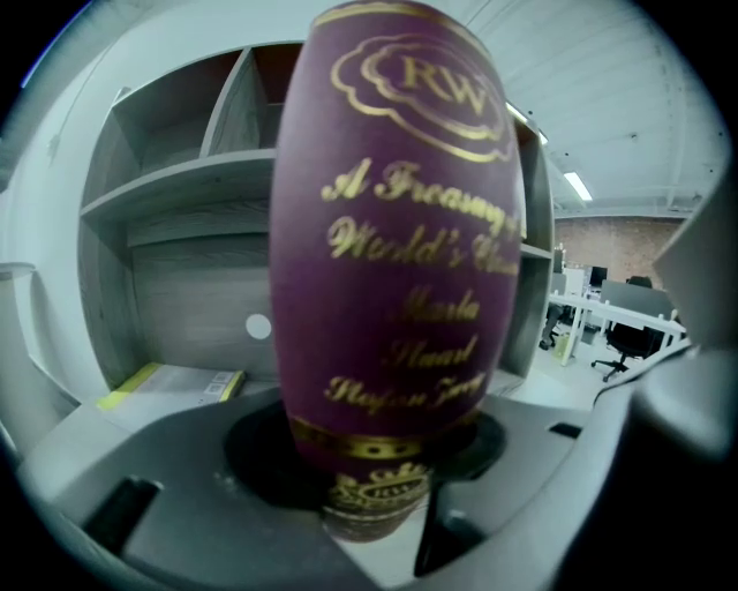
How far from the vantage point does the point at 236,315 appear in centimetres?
27.2

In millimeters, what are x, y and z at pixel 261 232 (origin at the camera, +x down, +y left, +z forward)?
(-106, 180, 254)

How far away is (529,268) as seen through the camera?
0.982 feet

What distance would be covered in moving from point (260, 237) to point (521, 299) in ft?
1.789

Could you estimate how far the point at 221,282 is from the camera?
9.93 inches

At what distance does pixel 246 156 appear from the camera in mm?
120

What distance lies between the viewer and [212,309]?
0.255 m

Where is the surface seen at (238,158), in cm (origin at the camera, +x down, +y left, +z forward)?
(-13.3, 12.7, 11.8)

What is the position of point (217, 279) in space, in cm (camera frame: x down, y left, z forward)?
(-2.8, 26.7, 24.9)

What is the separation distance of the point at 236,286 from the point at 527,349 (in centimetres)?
60.7

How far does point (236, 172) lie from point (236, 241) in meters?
0.141

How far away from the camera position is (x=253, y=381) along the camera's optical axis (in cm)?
29.5

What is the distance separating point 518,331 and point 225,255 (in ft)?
2.036

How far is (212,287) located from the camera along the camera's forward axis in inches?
9.77

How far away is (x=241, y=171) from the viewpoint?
0.138m

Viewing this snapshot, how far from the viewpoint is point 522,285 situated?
319 millimetres

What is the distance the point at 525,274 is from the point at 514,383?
245mm
